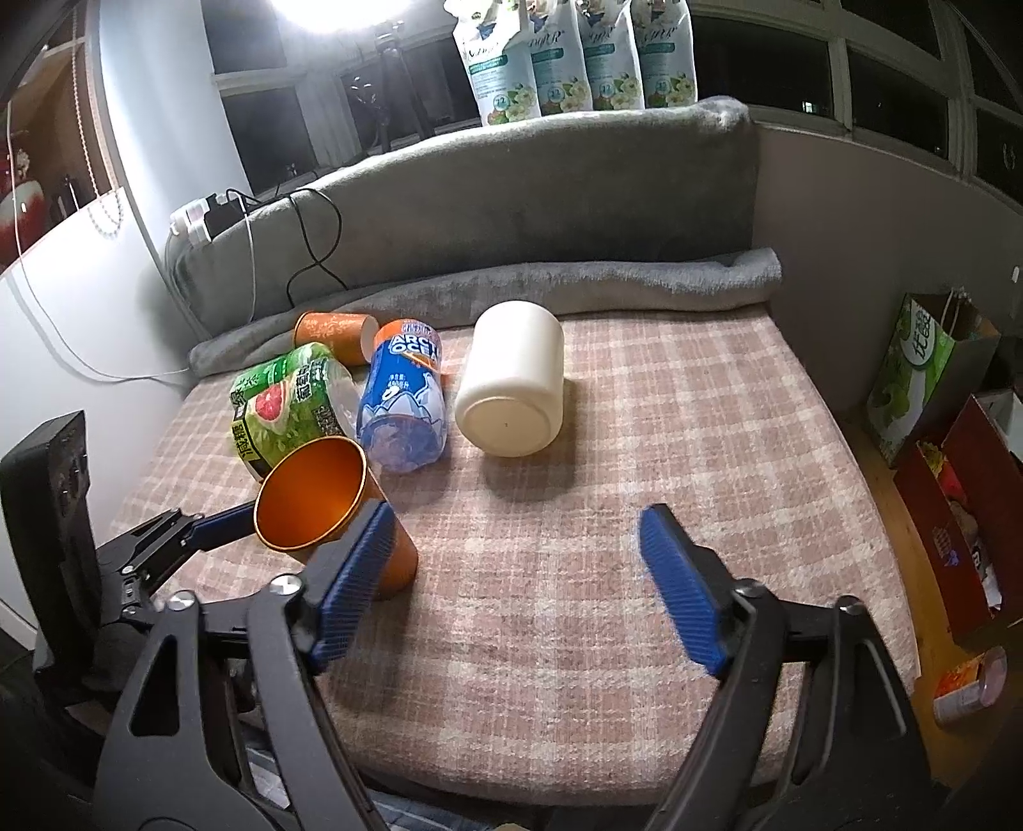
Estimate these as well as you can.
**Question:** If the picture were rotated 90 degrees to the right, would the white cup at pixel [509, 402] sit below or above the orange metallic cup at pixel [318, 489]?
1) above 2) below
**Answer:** 2) below

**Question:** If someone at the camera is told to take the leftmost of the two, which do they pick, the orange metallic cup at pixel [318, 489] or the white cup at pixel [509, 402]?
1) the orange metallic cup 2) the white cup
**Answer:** 1) the orange metallic cup

